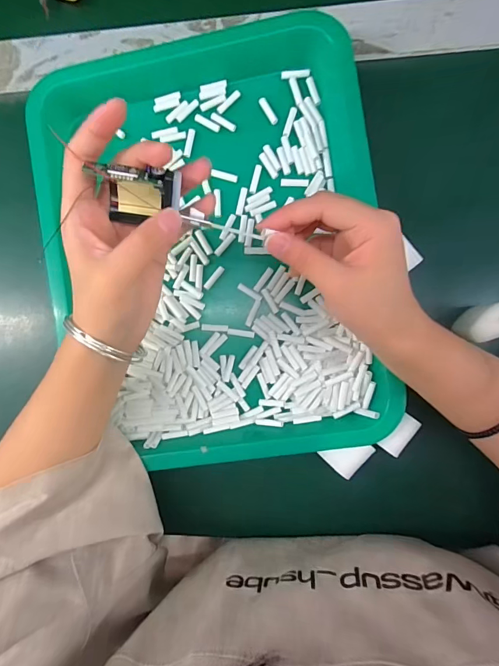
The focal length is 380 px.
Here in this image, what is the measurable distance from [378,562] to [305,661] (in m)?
0.082

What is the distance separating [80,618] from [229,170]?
1.089 feet

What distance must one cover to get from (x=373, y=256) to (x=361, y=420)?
0.433 ft

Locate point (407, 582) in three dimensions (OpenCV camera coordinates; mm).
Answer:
(97, 155, 241)

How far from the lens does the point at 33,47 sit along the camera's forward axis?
0.335 meters

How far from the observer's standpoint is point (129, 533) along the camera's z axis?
0.263 meters

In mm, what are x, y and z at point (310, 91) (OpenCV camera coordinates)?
(49, -197, 316)

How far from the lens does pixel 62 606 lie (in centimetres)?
21.8

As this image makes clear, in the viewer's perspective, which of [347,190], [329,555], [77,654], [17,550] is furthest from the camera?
[347,190]

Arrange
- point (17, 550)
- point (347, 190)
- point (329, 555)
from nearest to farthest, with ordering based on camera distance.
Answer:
point (17, 550) < point (329, 555) < point (347, 190)

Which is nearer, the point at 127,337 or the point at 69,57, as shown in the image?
the point at 127,337

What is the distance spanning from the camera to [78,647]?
0.209 meters

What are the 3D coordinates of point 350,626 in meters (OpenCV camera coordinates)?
(0.057, 0.169, 0.221)

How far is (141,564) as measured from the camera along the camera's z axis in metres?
0.256

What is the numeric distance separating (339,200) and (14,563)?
297 millimetres

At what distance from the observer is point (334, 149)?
1.021ft

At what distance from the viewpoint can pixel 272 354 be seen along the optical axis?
0.312 metres

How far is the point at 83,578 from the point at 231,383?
168 mm

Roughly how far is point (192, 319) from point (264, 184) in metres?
0.127

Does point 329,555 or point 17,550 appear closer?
point 17,550

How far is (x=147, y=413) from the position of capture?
31.0 centimetres

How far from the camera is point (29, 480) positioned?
0.248 meters

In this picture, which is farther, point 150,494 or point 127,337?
point 150,494
